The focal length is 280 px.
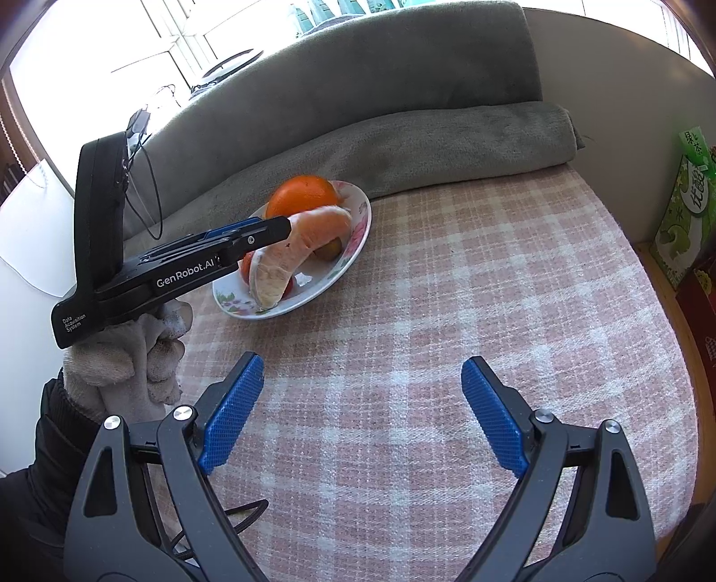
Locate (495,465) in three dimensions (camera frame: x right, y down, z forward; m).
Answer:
(0.076, 0.103, 0.116)

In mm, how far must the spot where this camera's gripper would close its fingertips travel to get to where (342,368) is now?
70

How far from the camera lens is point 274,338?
0.757 ft

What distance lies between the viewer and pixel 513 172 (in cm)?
23.9

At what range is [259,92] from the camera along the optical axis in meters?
0.24

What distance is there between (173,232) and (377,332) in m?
0.35

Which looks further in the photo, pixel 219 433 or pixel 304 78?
pixel 304 78

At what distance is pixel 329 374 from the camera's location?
0.634 ft

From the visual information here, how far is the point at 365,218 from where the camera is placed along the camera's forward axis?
232 mm

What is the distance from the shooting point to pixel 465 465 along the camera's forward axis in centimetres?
12.2

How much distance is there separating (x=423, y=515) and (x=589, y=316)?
0.549 ft

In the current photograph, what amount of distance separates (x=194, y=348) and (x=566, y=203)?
16.30 inches

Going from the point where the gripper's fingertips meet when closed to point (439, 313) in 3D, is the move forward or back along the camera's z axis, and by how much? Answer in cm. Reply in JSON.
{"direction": "forward", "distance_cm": 6.3}

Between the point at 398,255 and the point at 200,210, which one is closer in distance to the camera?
the point at 398,255

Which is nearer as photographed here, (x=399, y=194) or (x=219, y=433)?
(x=219, y=433)

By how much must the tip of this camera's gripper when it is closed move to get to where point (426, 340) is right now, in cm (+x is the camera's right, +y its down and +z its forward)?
(4.4, 0.3, 5.3)

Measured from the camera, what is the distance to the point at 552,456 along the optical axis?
1.90 inches

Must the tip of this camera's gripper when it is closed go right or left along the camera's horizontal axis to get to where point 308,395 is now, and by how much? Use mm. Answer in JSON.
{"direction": "left", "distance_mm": 39}

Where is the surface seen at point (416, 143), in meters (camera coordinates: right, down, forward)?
(0.058, -0.142, 0.251)

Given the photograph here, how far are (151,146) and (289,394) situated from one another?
1.296ft

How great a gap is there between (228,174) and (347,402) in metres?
0.33

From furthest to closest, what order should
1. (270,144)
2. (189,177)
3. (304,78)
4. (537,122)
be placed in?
(189,177) > (270,144) > (304,78) > (537,122)

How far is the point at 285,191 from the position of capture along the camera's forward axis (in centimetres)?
24.3

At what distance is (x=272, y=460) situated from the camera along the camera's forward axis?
0.16 metres

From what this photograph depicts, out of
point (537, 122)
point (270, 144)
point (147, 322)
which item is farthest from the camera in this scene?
point (270, 144)

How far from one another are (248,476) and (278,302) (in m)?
0.14

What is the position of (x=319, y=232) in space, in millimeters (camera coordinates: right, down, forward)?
(-32, -40, 219)
